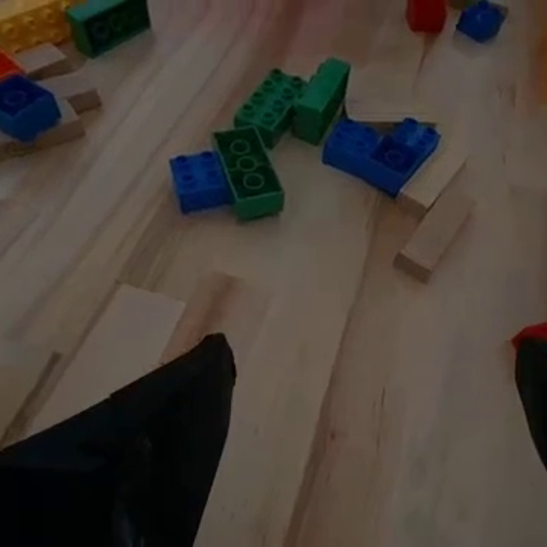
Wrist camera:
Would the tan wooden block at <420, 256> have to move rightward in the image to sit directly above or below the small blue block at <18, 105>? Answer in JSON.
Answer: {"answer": "no"}
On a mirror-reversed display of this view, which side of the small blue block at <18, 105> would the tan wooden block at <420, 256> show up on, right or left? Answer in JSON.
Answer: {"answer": "left"}
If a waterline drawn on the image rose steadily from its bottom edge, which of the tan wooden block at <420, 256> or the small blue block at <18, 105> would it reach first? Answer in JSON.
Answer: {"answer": "the tan wooden block"}
